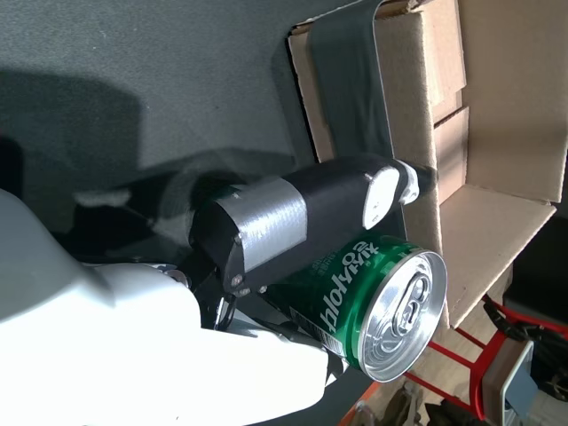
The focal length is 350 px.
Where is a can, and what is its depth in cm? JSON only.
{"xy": [369, 299], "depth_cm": 11.5}
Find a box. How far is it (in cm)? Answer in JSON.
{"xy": [490, 130], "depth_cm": 32.5}
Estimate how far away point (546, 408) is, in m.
3.278
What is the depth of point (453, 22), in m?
0.282
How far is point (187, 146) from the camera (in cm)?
19.2
